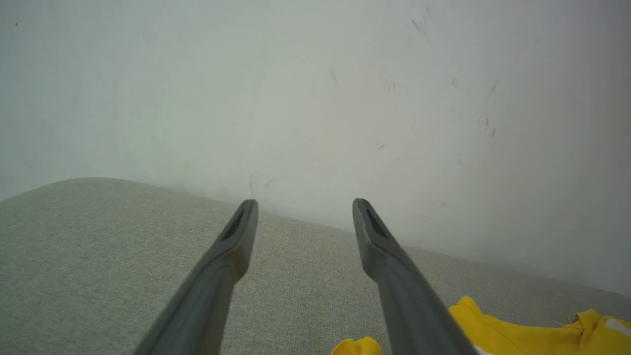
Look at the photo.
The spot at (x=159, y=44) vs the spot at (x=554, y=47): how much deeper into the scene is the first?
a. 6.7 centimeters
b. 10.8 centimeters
a
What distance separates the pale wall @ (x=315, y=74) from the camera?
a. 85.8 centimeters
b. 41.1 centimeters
b
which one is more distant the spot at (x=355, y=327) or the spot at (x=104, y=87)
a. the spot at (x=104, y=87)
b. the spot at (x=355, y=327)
a
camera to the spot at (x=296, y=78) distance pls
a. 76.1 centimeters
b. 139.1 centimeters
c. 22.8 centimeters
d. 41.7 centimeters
d
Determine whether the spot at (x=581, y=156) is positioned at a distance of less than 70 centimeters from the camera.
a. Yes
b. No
a
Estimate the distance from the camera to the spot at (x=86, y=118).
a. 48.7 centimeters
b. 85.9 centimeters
a
